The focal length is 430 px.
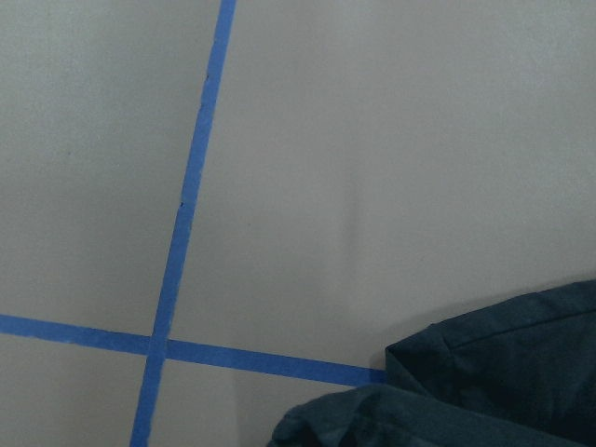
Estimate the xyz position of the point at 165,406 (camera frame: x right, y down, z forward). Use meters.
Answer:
(-0.069, 0.094, 0.226)

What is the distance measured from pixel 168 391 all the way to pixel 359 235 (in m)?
0.13

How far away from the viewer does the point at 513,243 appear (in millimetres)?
230

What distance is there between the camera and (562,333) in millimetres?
213

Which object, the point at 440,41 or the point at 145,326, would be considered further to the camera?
the point at 440,41

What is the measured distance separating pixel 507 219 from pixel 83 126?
257 mm

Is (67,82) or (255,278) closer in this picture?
(255,278)

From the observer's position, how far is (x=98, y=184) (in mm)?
259

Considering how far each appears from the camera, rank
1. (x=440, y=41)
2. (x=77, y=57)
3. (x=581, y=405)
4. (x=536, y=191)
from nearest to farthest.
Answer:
(x=581, y=405) → (x=536, y=191) → (x=440, y=41) → (x=77, y=57)

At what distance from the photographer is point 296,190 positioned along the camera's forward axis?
9.74 inches

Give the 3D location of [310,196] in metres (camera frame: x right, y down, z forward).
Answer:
(0.007, -0.017, 0.246)

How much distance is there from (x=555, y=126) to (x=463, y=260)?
9.5 centimetres

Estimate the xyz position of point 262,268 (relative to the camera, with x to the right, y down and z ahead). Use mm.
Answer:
(-20, 23, 238)

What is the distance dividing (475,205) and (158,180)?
0.18 metres

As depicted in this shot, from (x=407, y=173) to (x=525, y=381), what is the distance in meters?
0.12

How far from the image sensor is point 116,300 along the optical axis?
0.792 feet

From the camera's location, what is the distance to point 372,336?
225 millimetres

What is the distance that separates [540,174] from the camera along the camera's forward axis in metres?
0.24

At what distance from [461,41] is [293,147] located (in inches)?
4.76

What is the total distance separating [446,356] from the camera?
0.710 feet

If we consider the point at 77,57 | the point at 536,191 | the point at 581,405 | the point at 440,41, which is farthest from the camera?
the point at 77,57

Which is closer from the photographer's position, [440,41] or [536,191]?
[536,191]

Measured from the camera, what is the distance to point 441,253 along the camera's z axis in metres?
0.23
